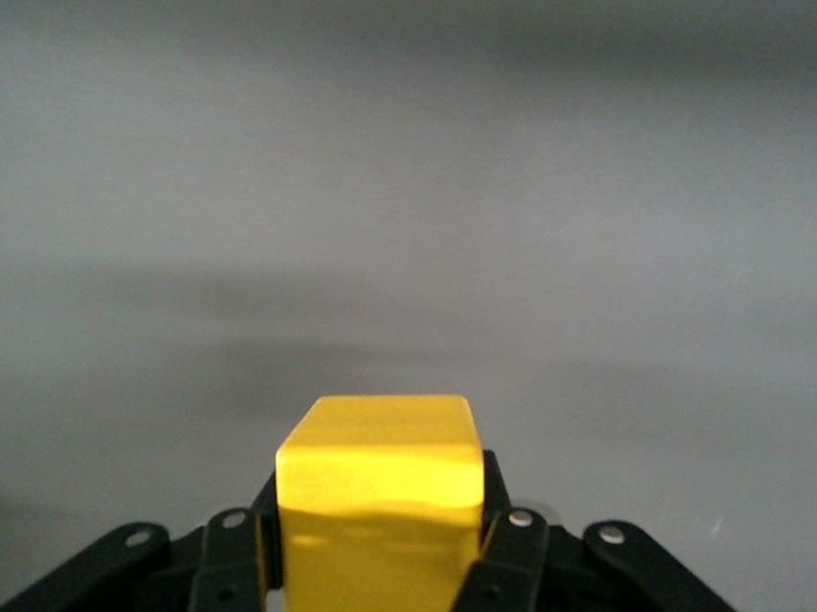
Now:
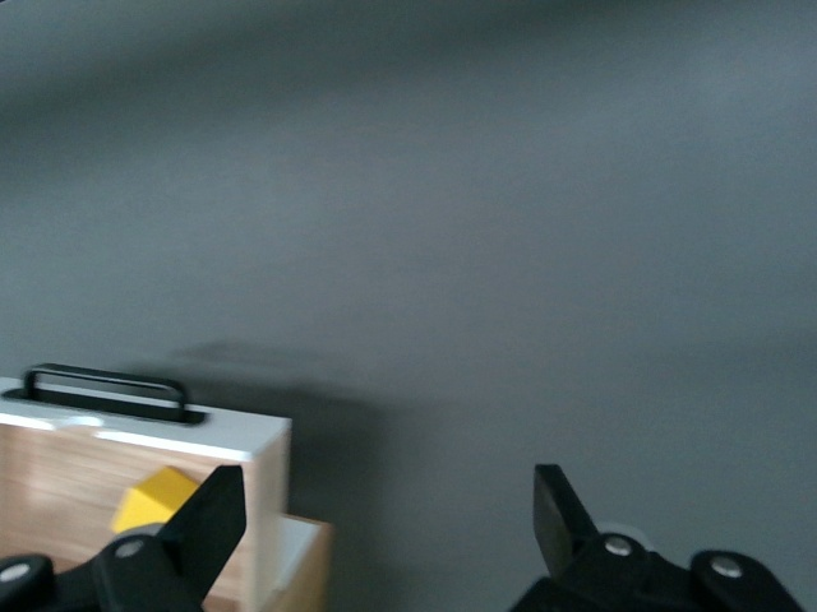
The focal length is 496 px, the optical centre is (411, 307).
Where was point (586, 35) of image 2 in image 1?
[356, 89]
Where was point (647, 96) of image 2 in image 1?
[417, 203]
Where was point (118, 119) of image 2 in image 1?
out of view
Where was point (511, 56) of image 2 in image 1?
[245, 80]
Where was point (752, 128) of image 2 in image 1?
[534, 291]
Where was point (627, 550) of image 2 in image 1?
on the gripper
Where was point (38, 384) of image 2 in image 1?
out of view
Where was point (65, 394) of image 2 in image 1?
out of view
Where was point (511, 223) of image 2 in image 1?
[200, 313]
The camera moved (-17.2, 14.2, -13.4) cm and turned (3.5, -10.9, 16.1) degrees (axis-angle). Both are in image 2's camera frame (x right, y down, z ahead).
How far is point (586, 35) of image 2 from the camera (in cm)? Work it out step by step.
Same point in image 1: (356, 89)
Lens distortion: small
With the camera's turn undone = (356, 89) rotated by (-3.5, 10.9, -16.1) degrees = (398, 136)
Shift in x = 398 − 586 = -188 px
Pixels from centre = 398 − 411 = -13 px
Depth = (focal length × move right − pixels from centre × move ahead) ÷ shift = (496 × (-17.2) − (-13) × (-13.4)) ÷ (-188) = (-8531.2 − 174.2) ÷ (-188) = -8705.4 ÷ (-188) = 46.3 cm
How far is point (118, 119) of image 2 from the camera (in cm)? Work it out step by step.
Same point in image 1: out of view, so can't triangulate
Depth by eye ≈ 54.0 cm
